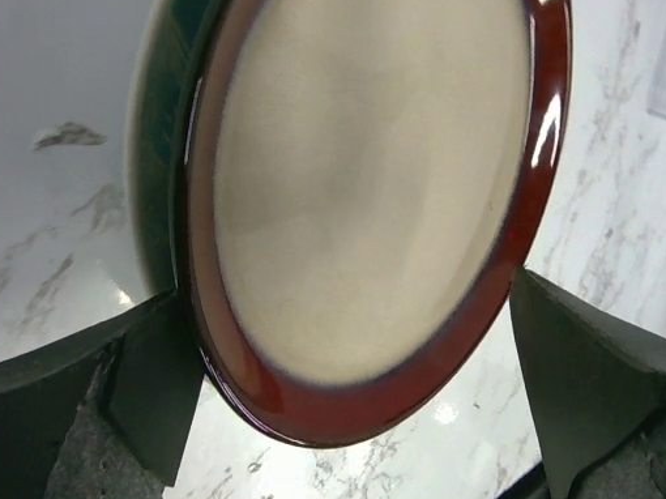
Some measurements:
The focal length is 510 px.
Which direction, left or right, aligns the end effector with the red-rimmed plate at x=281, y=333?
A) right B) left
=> B
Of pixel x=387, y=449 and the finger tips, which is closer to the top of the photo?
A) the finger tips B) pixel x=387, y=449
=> A
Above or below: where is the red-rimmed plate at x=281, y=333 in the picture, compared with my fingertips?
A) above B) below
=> B
